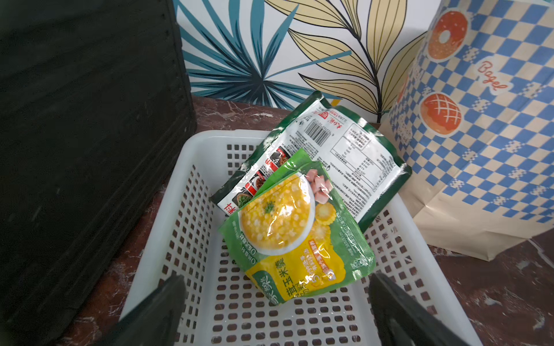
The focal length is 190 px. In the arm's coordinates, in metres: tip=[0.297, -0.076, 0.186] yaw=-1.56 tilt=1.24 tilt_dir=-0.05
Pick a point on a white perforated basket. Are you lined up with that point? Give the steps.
White perforated basket: at (229, 315)
Going straight down, the gripper lands at: (251, 330)
Offset right in the picture ~ -0.026 m
Offset up in the picture ~ 0.013 m
Picture right, in the arm's axes = (cos(yaw), sin(yaw)) = (cos(-1.56), sin(-1.56)) = (0.011, -1.000)
Picture up, in the arm's axes = (-sin(yaw), cos(yaw)) = (1.000, 0.011)
Move = offset right * picture right + offset up * picture up = -0.026 * (0.011, -1.000) + 0.013 * (1.000, 0.011) = (0.013, 0.026) m
Target = tip + move = (0.297, -0.076) + (0.013, 0.026) = (0.310, -0.050) m
Distance to move = sqrt(0.013**2 + 0.026**2) = 0.029 m
Lined up (within 0.02 m)? 0.029 >= 0.02, so no
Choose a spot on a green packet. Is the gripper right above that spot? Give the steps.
Green packet: at (295, 240)
Going straight down, the gripper lands at: (251, 330)
Offset right in the picture ~ 0.038 m
Offset up in the picture ~ 0.069 m
Picture right, in the arm's axes = (cos(yaw), sin(yaw)) = (cos(-1.56), sin(-1.56)) = (0.011, -1.000)
Picture up, in the arm's axes = (-sin(yaw), cos(yaw)) = (1.000, 0.011)
Move = offset right * picture right + offset up * picture up = 0.038 * (0.011, -1.000) + 0.069 * (1.000, 0.011) = (0.069, -0.037) m
Target = tip + move = (0.297, -0.076) + (0.069, -0.037) = (0.366, -0.113) m
Distance to move = sqrt(0.069**2 + (-0.037)**2) = 0.078 m
Lined up (within 0.02 m)? 0.078 >= 0.02, so no
